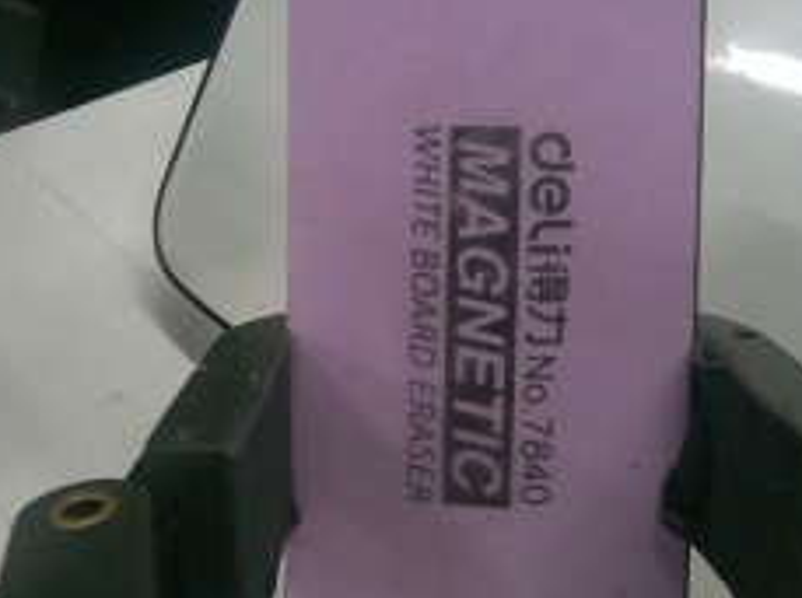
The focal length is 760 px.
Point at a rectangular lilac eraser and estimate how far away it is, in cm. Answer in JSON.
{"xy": [495, 22], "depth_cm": 8.4}
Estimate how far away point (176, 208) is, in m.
0.285
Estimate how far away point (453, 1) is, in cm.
8.4
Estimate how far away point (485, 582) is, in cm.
9.7
